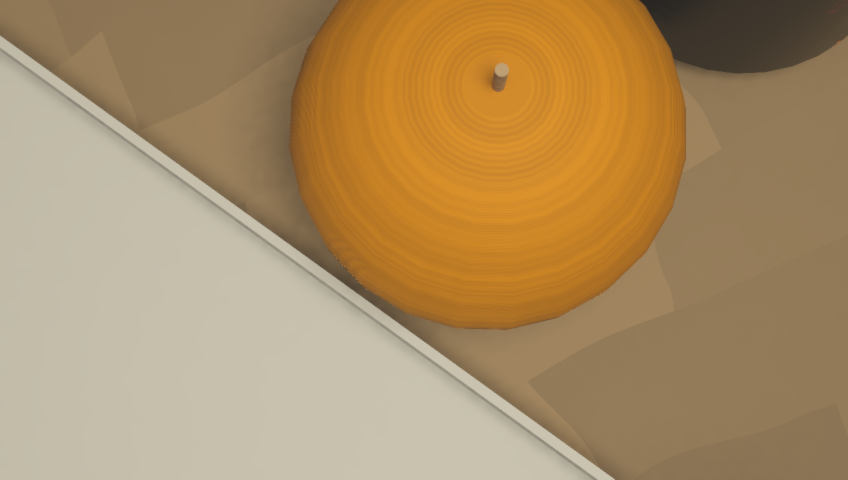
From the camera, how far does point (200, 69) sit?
12.27 inches

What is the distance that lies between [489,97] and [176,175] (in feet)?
0.306

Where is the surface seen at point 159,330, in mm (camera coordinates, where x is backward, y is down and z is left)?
(-299, 22, 63)

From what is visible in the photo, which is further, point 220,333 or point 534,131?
point 220,333

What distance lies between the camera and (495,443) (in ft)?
0.970

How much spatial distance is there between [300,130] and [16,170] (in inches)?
3.57

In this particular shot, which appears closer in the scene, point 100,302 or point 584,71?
point 584,71

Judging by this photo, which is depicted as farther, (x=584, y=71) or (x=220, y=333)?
(x=220, y=333)

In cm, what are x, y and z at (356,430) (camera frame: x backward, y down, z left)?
(-29.6, 4.5, 1.6)

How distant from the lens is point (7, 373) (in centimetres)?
29.8

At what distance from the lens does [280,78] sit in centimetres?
31.1

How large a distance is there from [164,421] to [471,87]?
119 millimetres

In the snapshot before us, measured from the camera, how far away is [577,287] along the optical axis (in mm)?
249

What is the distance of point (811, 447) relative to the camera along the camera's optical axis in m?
0.299

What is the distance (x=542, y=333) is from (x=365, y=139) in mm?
87

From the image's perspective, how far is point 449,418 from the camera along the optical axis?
297 mm

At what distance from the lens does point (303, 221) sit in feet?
1.005

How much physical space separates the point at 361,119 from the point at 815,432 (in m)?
0.140

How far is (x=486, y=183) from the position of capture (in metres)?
0.232

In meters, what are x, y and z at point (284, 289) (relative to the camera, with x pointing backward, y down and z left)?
(-0.301, 0.012, 0.033)

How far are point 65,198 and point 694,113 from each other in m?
0.155
